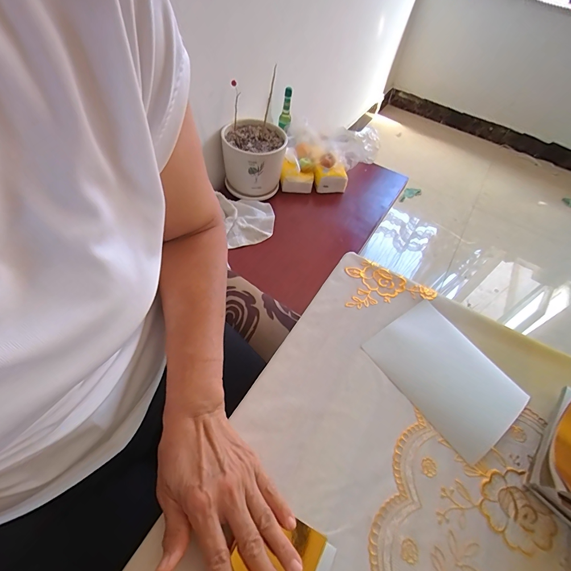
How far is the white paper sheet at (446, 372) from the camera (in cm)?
40.9
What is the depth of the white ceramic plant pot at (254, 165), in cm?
89.7
